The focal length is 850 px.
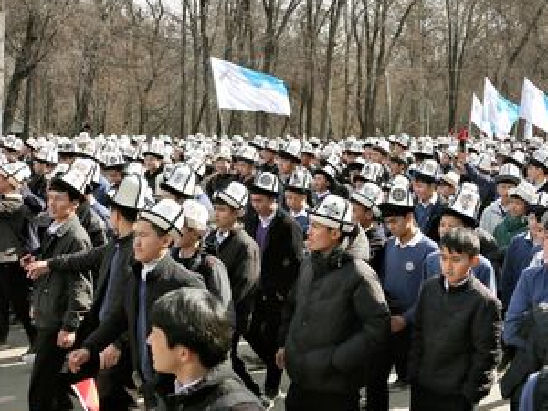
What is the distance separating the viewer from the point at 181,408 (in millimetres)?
2917

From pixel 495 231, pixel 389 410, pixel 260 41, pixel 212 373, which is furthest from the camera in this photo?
pixel 260 41

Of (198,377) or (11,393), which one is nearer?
(198,377)

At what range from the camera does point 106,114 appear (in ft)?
190

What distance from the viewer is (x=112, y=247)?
229 inches

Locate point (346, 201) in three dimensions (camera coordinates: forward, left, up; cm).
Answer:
(506, -43, 2)

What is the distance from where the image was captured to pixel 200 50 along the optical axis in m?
41.9

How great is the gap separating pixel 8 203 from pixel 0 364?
161cm

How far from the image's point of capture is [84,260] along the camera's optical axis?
633 cm

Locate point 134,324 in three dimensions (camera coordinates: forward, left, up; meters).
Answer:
(4.99, 0.81, -0.69)

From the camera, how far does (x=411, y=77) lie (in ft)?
169

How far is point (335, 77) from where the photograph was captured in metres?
53.0

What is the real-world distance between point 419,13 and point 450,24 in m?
2.27

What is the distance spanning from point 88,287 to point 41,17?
22.3 m

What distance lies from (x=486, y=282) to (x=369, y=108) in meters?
32.2

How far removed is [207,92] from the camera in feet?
119

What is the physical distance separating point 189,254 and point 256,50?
36.3m

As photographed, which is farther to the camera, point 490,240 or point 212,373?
point 490,240

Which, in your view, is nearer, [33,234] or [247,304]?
[247,304]

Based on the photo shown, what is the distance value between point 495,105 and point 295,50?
71.6 feet

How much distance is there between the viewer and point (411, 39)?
47922 millimetres

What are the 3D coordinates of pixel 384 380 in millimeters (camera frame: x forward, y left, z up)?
(6165, -812, -1288)

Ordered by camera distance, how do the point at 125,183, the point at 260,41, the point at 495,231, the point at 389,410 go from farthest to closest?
the point at 260,41 → the point at 495,231 → the point at 389,410 → the point at 125,183
